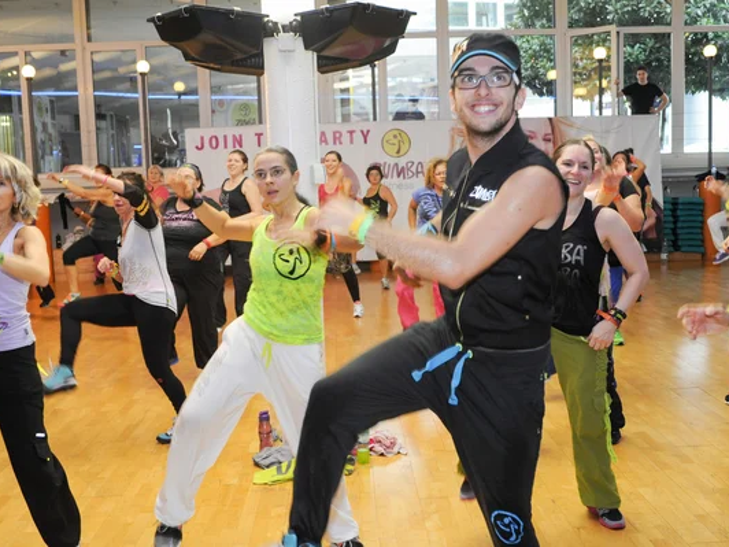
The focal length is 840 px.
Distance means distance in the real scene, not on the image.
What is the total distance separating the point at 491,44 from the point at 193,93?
15.7 meters

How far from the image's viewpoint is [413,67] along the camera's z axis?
17260 millimetres

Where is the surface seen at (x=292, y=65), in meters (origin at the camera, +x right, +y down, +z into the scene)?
(-0.35, -1.01, 4.10)

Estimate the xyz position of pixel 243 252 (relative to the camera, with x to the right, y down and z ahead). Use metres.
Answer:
(-1.05, -0.18, 7.28)

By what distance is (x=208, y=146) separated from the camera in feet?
45.2

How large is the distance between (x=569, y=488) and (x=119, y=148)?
1492cm

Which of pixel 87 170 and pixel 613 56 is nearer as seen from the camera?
pixel 87 170

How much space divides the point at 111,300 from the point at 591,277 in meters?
3.02

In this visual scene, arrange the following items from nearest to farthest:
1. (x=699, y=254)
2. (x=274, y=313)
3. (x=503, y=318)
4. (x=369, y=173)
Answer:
(x=503, y=318)
(x=274, y=313)
(x=369, y=173)
(x=699, y=254)

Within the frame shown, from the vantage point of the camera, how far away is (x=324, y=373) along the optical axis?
3.55m

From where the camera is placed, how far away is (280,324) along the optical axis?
3.52 m

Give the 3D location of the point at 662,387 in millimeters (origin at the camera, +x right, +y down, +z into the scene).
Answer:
(2232, 852, 6306)

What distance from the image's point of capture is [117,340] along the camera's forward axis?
344 inches

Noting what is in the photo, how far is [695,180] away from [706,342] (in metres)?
9.67

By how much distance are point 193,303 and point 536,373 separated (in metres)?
4.26

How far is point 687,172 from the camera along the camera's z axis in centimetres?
1669

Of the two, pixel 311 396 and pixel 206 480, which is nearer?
pixel 311 396

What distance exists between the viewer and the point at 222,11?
3746 mm

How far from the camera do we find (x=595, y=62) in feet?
55.2

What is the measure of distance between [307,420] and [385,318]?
22.8 ft

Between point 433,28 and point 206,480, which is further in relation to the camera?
point 433,28

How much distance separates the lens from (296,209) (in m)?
3.79

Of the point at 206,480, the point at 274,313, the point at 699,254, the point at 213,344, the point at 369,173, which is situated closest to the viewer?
the point at 274,313
